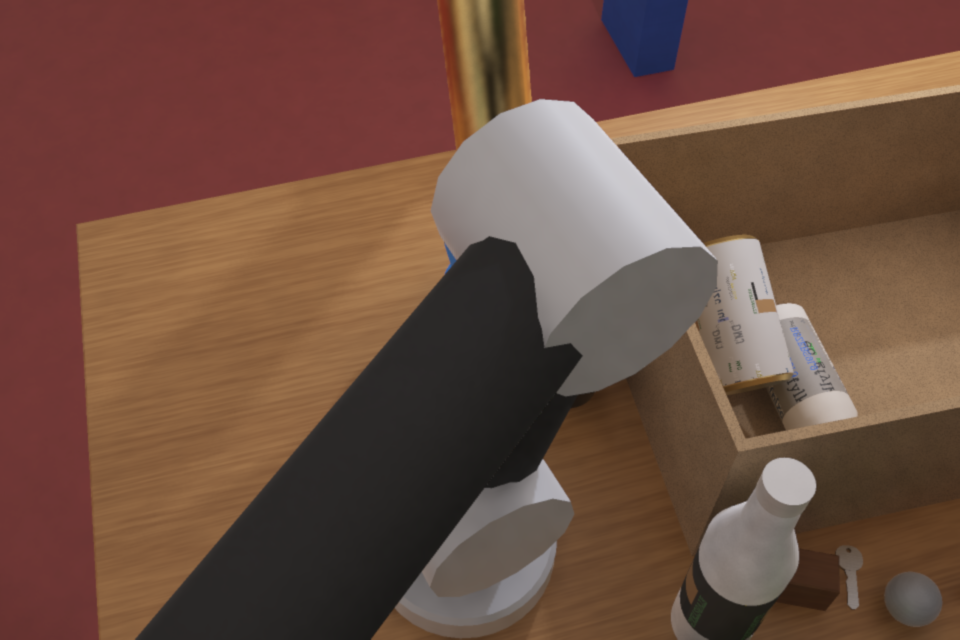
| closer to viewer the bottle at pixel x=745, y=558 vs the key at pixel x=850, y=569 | the bottle |
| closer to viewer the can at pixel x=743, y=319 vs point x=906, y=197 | the can at pixel x=743, y=319 |
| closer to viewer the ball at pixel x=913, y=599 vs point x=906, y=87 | the ball at pixel x=913, y=599 |
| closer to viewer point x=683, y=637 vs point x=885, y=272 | point x=683, y=637 |
